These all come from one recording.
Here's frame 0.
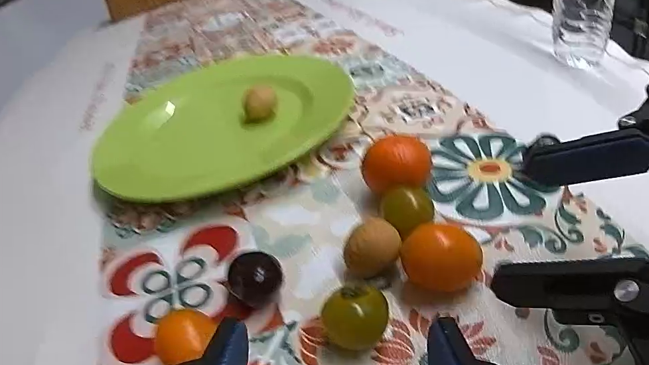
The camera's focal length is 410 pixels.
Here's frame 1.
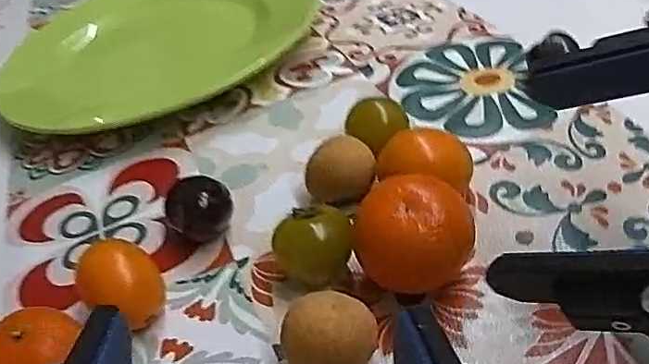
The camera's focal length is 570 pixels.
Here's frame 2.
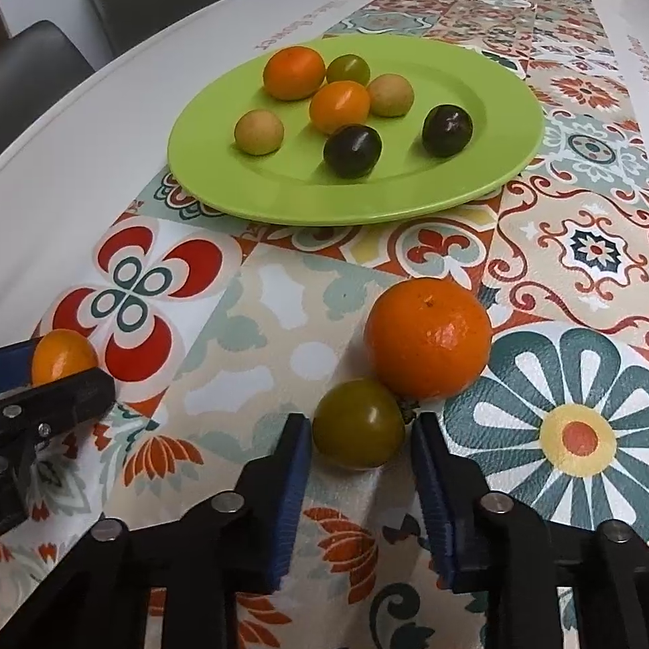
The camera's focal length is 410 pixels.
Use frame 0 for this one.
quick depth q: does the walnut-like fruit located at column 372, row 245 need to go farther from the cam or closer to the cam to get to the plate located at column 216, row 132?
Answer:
farther
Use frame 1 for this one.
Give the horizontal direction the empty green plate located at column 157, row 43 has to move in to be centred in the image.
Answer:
right
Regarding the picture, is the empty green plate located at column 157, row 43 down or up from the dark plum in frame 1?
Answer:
up
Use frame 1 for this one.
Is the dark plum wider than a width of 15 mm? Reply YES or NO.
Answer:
YES
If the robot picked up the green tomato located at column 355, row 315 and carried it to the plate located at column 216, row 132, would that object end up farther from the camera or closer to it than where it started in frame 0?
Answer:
farther
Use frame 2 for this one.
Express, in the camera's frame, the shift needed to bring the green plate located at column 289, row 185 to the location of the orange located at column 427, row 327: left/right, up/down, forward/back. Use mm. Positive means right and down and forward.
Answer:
+52, +64, -70
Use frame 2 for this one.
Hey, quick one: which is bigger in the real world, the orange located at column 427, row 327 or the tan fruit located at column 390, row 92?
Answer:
orange
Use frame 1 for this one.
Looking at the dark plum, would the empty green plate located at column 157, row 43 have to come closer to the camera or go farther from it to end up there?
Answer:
closer
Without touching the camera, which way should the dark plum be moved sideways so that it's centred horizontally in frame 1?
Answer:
right
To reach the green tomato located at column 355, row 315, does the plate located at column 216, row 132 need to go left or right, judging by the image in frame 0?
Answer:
right
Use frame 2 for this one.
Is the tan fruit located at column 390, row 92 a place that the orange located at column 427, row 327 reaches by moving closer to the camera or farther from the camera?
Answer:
farther
